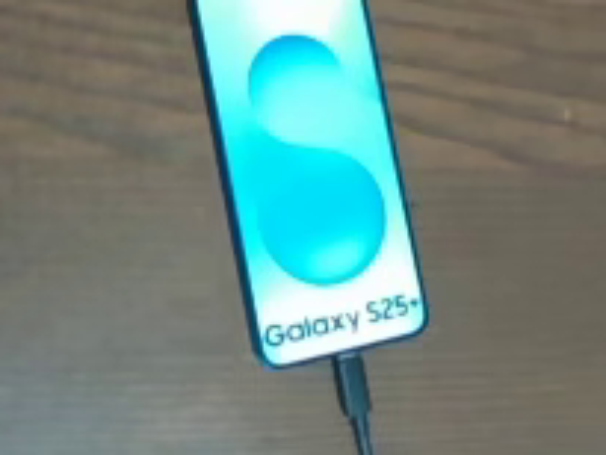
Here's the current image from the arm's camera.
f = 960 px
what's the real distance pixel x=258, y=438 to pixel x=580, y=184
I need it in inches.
7.4 inches
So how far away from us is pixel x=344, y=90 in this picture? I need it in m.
0.396 metres
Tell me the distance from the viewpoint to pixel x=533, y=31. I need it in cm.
44.6 centimetres
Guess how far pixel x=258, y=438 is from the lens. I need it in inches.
15.1 inches
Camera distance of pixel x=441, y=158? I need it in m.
0.423 metres
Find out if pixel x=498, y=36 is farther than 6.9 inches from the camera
Yes
